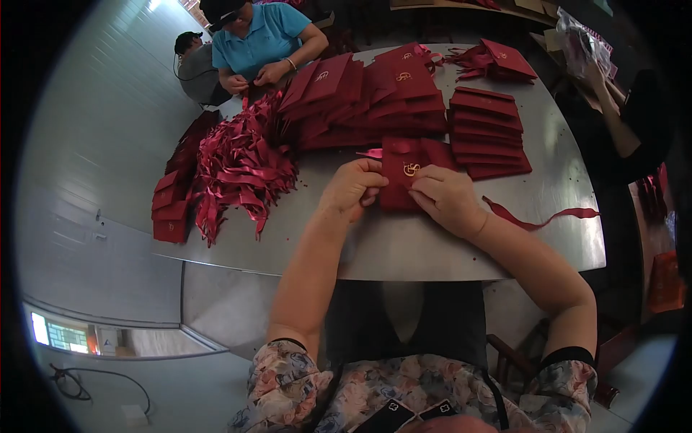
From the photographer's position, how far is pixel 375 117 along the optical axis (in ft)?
1.169

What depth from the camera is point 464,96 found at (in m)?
0.365

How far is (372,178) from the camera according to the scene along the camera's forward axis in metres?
0.331

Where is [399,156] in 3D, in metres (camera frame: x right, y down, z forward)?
(0.076, -0.125, 0.362)

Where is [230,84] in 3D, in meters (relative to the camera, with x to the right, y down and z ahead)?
(-0.470, -0.547, 0.607)

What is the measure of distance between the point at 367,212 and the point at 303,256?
0.156 metres

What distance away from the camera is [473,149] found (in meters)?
0.345

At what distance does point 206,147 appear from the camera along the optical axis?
53.2 cm

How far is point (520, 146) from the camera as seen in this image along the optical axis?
12.19 inches

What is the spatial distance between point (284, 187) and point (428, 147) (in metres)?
0.312

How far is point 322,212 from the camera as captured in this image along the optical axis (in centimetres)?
31.9

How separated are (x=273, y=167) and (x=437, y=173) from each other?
35.1 cm

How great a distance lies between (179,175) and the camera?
1.927 feet

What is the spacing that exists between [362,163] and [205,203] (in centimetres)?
47.3

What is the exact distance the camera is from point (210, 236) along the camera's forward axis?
509 millimetres

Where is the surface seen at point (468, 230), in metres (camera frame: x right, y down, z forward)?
(0.160, 0.001, 0.285)

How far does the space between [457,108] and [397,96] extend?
12.8 cm
